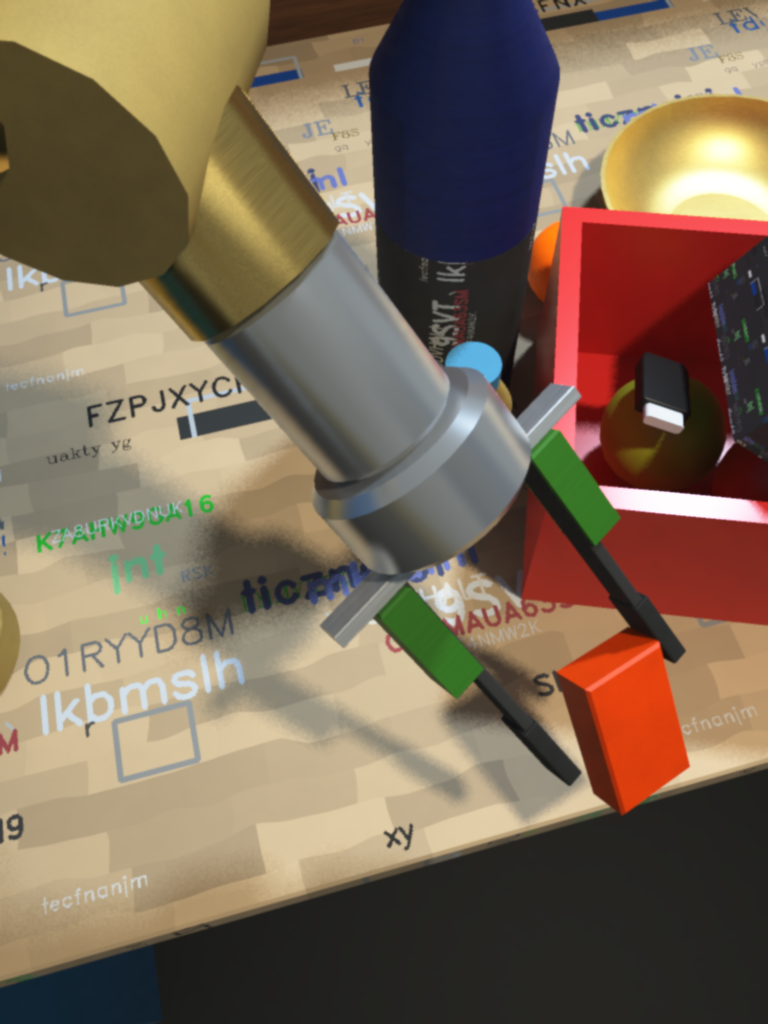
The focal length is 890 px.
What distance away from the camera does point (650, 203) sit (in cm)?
68.0

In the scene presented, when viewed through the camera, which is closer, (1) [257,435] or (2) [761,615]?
(2) [761,615]

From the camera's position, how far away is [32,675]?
52.0cm

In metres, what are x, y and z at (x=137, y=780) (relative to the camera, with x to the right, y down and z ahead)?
(-0.135, 0.148, 0.489)

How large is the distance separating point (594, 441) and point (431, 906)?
738 mm

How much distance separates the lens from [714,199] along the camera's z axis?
683 millimetres

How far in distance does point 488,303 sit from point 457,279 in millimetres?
30

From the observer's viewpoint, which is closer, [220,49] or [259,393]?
[220,49]

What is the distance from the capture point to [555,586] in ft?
1.68

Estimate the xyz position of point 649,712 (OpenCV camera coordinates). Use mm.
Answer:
(111, 84, 371)

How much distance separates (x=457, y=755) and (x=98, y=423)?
0.32 m

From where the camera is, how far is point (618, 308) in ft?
1.89

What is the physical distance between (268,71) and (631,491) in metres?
0.56

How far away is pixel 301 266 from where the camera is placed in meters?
0.25

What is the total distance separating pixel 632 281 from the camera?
553mm

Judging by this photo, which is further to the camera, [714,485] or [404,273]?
[714,485]

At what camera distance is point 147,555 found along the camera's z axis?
1.821 ft
